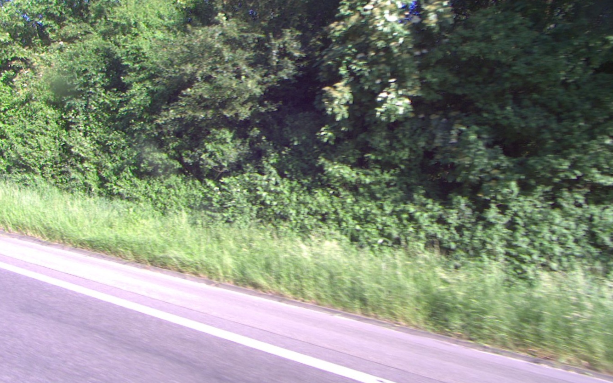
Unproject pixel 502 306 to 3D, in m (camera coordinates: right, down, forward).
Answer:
(3.04, 1.74, 7.37)

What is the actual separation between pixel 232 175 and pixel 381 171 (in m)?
4.79

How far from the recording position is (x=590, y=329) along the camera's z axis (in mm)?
6861

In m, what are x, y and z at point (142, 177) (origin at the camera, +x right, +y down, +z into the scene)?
(-6.36, -0.52, 17.06)

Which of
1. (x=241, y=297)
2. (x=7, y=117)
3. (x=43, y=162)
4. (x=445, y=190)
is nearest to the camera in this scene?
(x=241, y=297)

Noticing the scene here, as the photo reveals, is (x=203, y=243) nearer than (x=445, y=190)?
Yes

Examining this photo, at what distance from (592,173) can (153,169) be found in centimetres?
1303

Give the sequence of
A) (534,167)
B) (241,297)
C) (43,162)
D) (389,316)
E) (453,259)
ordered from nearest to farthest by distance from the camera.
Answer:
(389,316), (241,297), (453,259), (534,167), (43,162)

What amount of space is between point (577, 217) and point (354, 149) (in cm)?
512

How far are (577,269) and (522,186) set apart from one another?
9.83 ft

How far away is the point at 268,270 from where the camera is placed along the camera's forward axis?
30.6 ft

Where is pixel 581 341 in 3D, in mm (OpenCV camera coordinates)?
(3866, 2070, 6808)

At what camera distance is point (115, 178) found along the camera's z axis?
53.6 feet

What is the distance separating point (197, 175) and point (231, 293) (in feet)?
25.6

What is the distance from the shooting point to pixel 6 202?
14032 millimetres

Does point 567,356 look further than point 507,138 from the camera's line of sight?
No

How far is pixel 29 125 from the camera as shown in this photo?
19.2 m

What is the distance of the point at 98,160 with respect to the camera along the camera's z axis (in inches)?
669

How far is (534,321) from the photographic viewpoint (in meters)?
7.28

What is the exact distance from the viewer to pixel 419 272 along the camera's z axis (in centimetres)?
961

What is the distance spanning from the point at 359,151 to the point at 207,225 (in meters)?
4.98

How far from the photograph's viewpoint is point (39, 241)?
12.0 m
